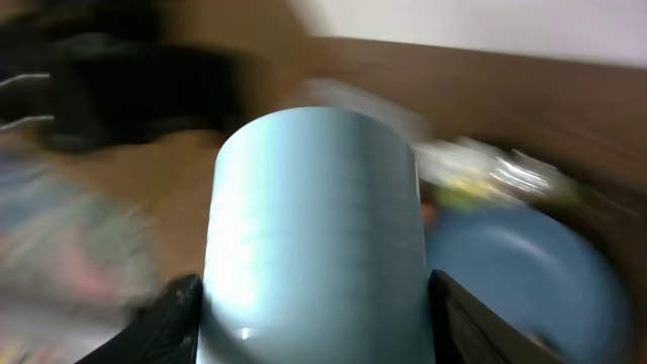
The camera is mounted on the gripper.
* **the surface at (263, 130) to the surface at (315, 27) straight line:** 40 in
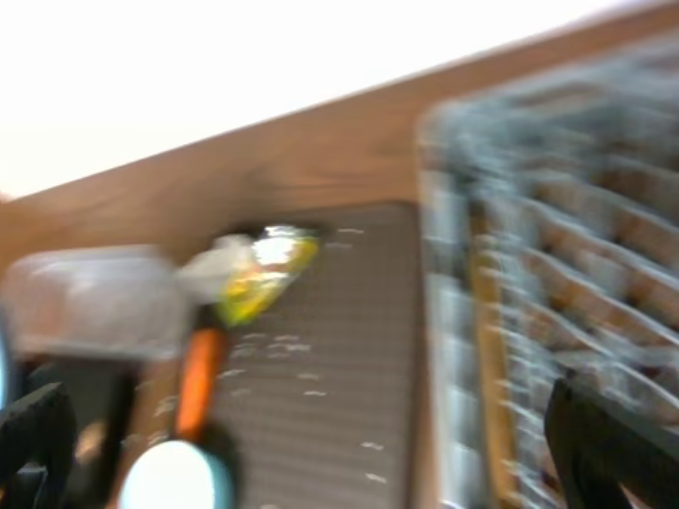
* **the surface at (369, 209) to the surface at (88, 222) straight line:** 23 in
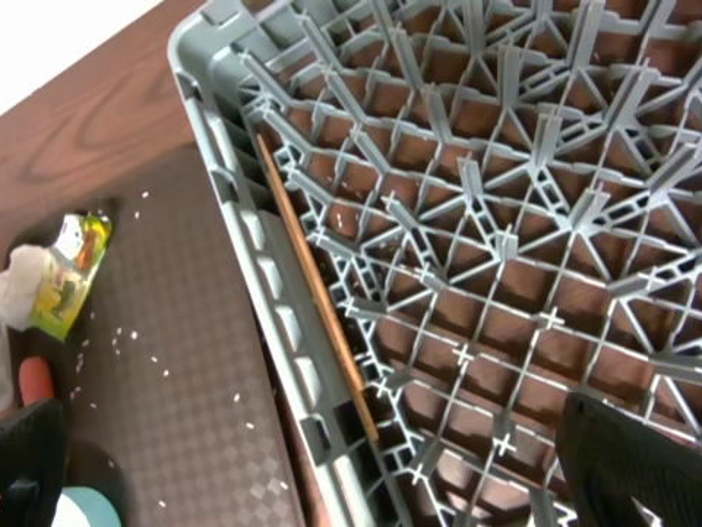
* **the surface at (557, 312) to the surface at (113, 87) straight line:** 20 in
